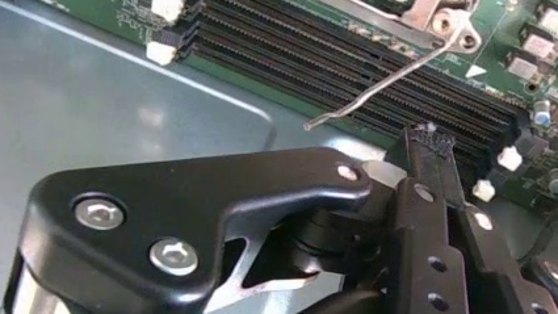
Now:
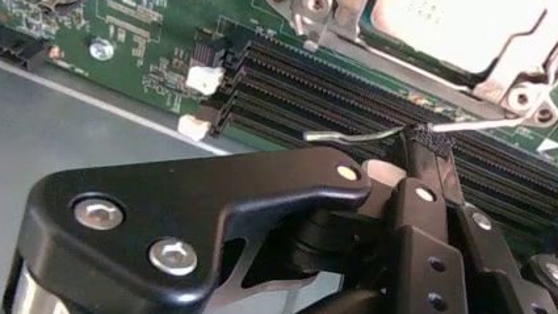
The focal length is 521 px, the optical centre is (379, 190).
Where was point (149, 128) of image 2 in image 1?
[123, 58]
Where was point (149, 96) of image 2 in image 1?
[123, 30]
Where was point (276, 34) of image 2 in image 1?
out of view
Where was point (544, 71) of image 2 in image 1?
out of view
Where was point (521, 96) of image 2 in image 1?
[444, 22]
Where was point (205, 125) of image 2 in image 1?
[169, 50]
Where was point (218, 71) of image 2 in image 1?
out of view
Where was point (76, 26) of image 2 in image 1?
out of view
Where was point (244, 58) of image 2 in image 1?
out of view
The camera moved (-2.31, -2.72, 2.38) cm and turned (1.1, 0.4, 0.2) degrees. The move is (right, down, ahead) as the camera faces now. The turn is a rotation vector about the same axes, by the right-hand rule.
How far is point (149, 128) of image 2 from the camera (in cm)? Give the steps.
Same point in image 1: (123, 58)
Lens distortion: small
Corrected for the turn = (123, 58) rotated by (-1.1, -0.4, -0.2) degrees = (119, 69)
Disparity in y = 69 - 128 = -59 px
Pixels from centre = 69 - 190 = -121 px
Depth = (focal length * move down - pixels from centre * move ahead) / disparity = (521 * (-2.72) - (-121) * 2.38) / (-59) = (-1417.12 - (-287.98)) / (-59) = -1129.14 / (-59) = 19.1 cm
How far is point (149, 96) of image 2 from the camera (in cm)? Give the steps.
Same point in image 1: (123, 30)
Lens distortion: small
Corrected for the turn = (123, 30) rotated by (-1.1, -0.4, -0.2) degrees = (119, 41)
Disparity in y = 41 - 96 = -55 px
Pixels from centre = 41 - 190 = -149 px
Depth = (focal length * move down - pixels from centre * move ahead) / disparity = (521 * (-2.72) - (-149) * 2.38) / (-55) = (-1417.12 - (-354.62)) / (-55) = -1062.5 / (-55) = 19.3 cm
